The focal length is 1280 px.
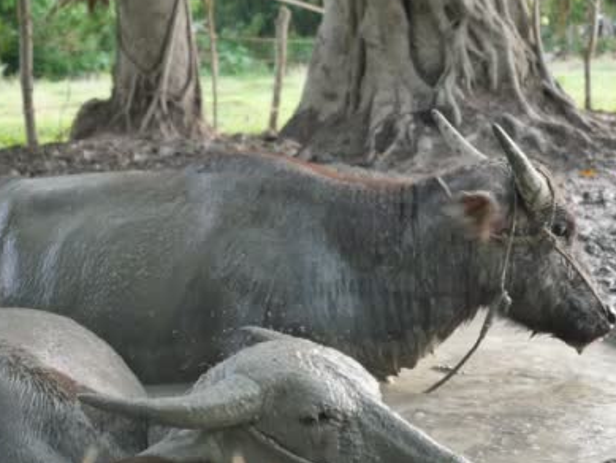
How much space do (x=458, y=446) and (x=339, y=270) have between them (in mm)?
889

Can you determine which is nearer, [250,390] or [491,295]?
[250,390]

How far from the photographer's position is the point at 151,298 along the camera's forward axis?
529 centimetres

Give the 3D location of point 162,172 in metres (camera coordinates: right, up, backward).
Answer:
(-0.67, 0.27, -5.85)

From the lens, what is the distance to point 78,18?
32.2m

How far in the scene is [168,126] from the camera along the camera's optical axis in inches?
583

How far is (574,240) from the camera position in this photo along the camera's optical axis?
18.6ft

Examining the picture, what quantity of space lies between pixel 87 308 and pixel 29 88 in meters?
9.23

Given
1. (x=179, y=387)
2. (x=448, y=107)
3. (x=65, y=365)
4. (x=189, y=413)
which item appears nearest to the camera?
(x=189, y=413)

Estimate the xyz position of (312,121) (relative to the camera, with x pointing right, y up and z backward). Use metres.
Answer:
(0.05, 1.12, -13.00)

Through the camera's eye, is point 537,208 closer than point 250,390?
No

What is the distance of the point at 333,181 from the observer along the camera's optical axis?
558cm

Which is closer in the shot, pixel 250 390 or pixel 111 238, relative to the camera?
pixel 250 390

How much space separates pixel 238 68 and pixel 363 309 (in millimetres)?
28128

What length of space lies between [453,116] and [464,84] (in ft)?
1.74

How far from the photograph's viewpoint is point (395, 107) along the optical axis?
457 inches

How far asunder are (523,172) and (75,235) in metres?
1.90

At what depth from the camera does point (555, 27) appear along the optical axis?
32874 millimetres

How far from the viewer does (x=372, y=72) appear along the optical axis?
39.4 ft

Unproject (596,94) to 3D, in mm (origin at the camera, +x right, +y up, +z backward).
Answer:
(4939, 2347, -21840)

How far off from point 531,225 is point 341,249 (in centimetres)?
82

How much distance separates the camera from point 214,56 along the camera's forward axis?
1647 centimetres

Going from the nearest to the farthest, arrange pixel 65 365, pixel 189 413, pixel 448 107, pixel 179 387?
pixel 189 413 → pixel 65 365 → pixel 179 387 → pixel 448 107
